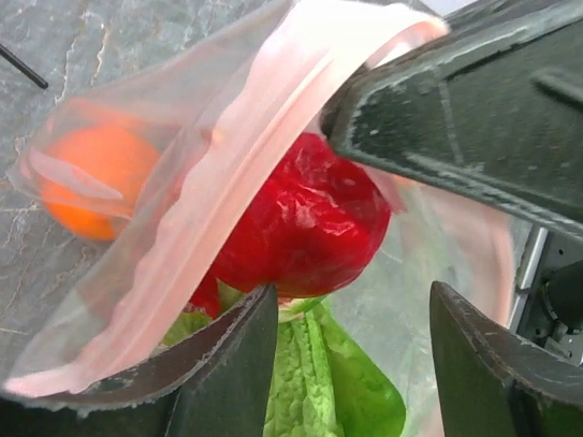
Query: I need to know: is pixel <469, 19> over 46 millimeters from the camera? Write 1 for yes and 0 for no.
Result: 1
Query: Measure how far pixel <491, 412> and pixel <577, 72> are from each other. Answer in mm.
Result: around 62 millimeters
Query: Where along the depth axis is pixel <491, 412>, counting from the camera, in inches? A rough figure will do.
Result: around 3 inches
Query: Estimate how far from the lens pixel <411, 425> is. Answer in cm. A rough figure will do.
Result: around 35 centimeters
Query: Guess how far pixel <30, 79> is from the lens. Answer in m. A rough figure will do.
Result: around 0.39 meters
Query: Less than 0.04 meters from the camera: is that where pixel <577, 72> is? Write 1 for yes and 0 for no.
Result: 0
